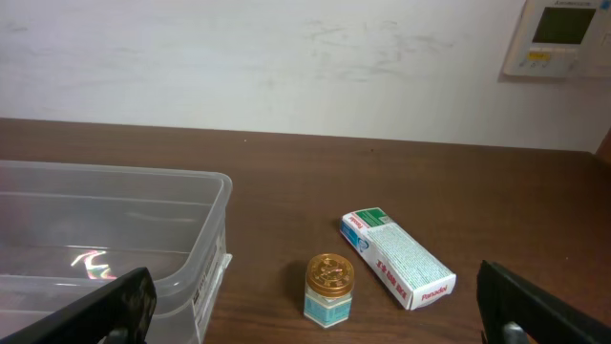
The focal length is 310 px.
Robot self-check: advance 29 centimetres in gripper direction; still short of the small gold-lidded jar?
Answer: nope
